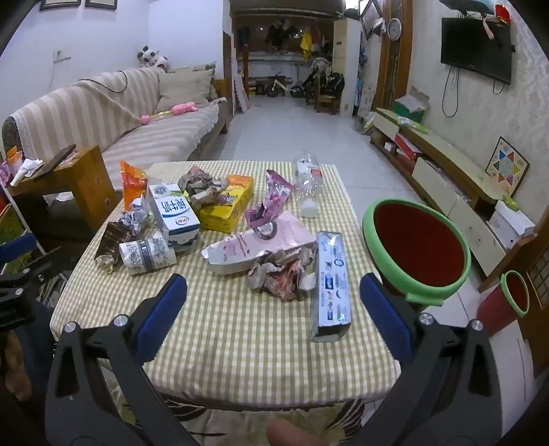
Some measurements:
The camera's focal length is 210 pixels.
Tell which is farther away: pixel [245, 78] or pixel [345, 309].
[A] pixel [345, 309]
[B] pixel [245, 78]
[B]
Tell me the distance from the viewpoint to pixel [94, 216].
[A] 1.13 meters
[B] 0.65 meters
[C] 0.37 meters
[C]
Estimate how far pixel [252, 41] lies from pixel [94, 216] in the physical scene.
[A] 2.91 meters
[B] 1.83 meters
[C] 4.65 meters
[D] 7.41 meters
[C]
Quick one: pixel [252, 41] or pixel [344, 148], which is farther out from the camera?
[A] pixel [344, 148]
[B] pixel [252, 41]
[B]
Is pixel [379, 153] out past 4 meters from the camera?
[A] No
[B] Yes
[A]
depth of pixel [409, 144]
[A] 0.80 meters
[B] 1.31 meters
[B]
I want to know how far pixel [379, 153] is from pixel [245, 78].
[A] 5.73 meters
[B] 1.37 meters
[C] 2.80 meters
[D] 11.71 meters
[C]
Checking: how far is pixel [345, 309] from pixel [409, 144]?
[A] 6.83 meters
[B] 3.32 meters
[C] 1.61 meters
[D] 0.78 meters
[C]
